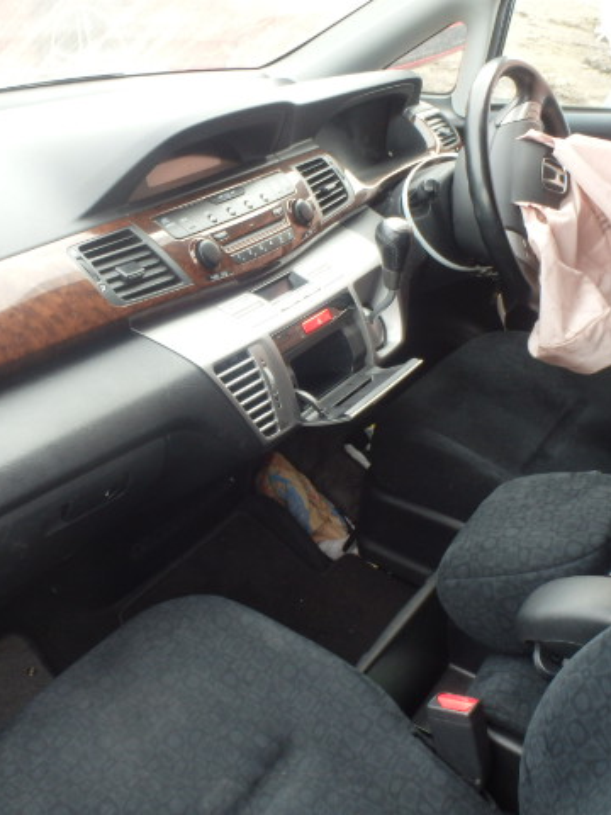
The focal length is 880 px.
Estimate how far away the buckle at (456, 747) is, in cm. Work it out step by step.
Endpoints: (459, 694), (473, 786)
True span ≈ 8.6 cm
Span in the image = √((473 - 459)² + (786 - 694)²) = 93 px
Distance from the camera = focal length × true span / span in the image = 880 × 8.6 / 93 = 81.4 cm
